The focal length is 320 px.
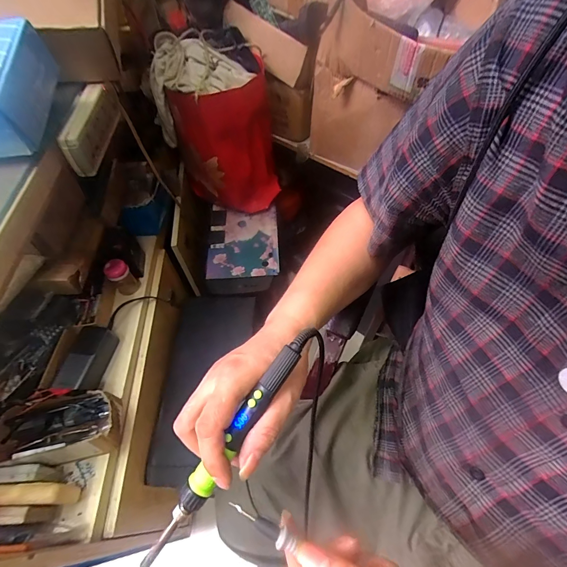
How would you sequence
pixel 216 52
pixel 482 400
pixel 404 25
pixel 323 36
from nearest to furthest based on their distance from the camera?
pixel 482 400 < pixel 404 25 < pixel 323 36 < pixel 216 52

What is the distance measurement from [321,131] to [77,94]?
52.4 cm

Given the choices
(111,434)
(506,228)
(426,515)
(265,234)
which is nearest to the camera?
(506,228)

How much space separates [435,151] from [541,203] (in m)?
0.094

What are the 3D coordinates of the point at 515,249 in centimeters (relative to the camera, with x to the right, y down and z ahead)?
(18.0, -2.6, 25.0)

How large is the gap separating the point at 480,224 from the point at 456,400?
0.169 meters

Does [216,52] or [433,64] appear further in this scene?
[216,52]

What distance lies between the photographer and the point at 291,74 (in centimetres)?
82.5

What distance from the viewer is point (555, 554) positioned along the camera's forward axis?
0.255m

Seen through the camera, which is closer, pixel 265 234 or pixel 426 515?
pixel 426 515

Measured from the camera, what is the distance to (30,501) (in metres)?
0.447

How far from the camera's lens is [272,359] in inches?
11.08

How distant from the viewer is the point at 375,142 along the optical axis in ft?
2.500

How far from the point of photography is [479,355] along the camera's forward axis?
29.7cm

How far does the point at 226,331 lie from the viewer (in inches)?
31.78

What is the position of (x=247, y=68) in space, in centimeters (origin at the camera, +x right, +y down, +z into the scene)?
(-8.6, -51.2, 76.5)

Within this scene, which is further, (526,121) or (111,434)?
(111,434)

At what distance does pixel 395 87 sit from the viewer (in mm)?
589

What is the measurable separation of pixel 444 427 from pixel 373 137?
65.1 cm

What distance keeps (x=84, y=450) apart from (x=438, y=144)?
62.5 cm

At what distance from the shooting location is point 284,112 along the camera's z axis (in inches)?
34.93

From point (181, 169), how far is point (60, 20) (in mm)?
527

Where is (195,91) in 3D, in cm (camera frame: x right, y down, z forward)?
(-19.3, -42.5, 71.0)
